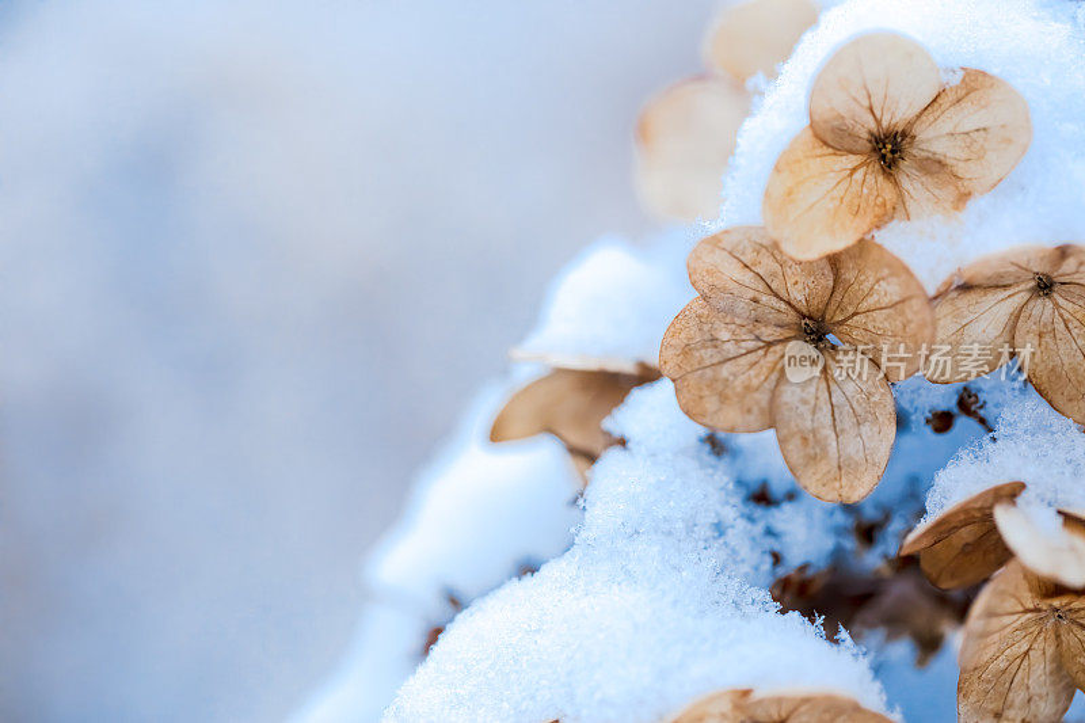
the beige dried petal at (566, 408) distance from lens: 0.132 m
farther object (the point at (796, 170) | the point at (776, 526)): the point at (776, 526)
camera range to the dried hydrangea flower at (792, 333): 0.113 m
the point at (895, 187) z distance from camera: 0.108 m
